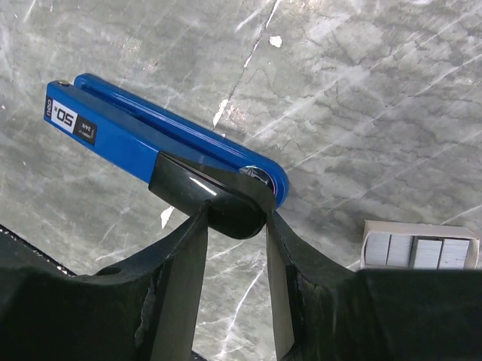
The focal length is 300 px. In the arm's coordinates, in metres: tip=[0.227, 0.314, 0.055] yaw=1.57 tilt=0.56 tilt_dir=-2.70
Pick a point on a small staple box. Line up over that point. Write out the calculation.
Small staple box: pixel (394, 244)
Spot straight below the gripper: (235, 215)
Offset right in the picture ≈ 0.084 m
Offset up in the picture ≈ -0.026 m
Picture right, in the arm's axes = (cos(yaw), sin(yaw)) = (cos(1.57), sin(1.57)) = (0.001, 1.000)
Picture up, in the arm's axes = (-sin(yaw), cos(yaw)) = (-1.000, 0.001)
Move = offset right * picture right + offset up * picture up = 0.084 * (0.001, 1.000) + (-0.026) * (-1.000, 0.001) = (0.026, 0.084) m
Goal = tip + move = (0.227, 0.314) + (0.026, 0.084) = (0.253, 0.398) m
Length of the move = sqrt(0.026^2 + 0.084^2) = 0.088 m
Lined up before moving (within 0.02 m)? 0.088 >= 0.02, so no
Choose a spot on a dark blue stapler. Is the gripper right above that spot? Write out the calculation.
Dark blue stapler: pixel (190, 165)
Spot straight below the gripper: (235, 215)
Offset right in the picture ≈ -0.024 m
Offset up in the picture ≈ 0.024 m
Picture right, in the arm's axes = (cos(yaw), sin(yaw)) = (cos(1.57), sin(1.57)) = (0.001, 1.000)
Picture up, in the arm's axes = (-sin(yaw), cos(yaw)) = (-1.000, 0.001)
Move = offset right * picture right + offset up * picture up = -0.024 * (0.001, 1.000) + 0.024 * (-1.000, 0.001) = (-0.024, -0.024) m
Goal = tip + move = (0.227, 0.314) + (-0.024, -0.024) = (0.203, 0.290) m
Length of the move = sqrt((-0.024)^2 + (-0.024)^2) = 0.034 m
Lined up (within 0.02 m)? 0.034 >= 0.02, so no
